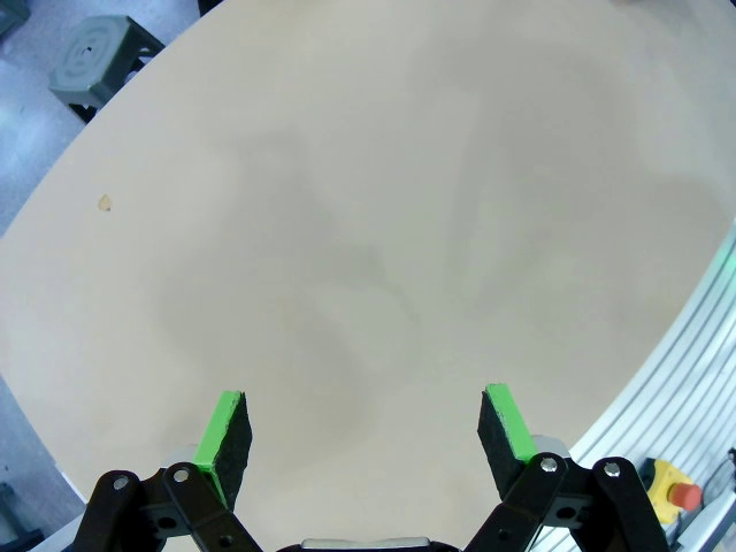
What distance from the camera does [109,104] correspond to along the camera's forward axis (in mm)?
371

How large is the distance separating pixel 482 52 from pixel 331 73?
15.7 centimetres

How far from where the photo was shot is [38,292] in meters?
0.36

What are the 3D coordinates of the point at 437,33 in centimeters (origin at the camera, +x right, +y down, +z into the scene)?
(7.3, -25.7, 37.5)

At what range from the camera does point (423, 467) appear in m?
0.35

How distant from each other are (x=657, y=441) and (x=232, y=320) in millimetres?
597

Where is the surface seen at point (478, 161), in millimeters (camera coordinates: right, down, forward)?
(104, -112, 366)

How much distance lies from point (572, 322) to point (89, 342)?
0.47 meters

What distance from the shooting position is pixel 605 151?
0.37m

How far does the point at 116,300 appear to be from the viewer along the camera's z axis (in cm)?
35.7

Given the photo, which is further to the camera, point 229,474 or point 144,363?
point 144,363

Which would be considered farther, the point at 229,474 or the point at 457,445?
the point at 457,445

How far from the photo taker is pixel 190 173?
0.36 meters

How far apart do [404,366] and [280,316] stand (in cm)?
11.6

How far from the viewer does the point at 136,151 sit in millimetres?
366

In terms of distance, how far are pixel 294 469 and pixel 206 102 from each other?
0.36 meters

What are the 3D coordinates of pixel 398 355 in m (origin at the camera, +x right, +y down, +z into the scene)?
(0.027, 0.063, 0.355)

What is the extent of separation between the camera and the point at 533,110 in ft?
1.21

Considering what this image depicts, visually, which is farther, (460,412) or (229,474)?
(460,412)

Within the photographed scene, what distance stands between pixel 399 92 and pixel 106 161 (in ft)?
1.01

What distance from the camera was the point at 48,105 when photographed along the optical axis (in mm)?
1228
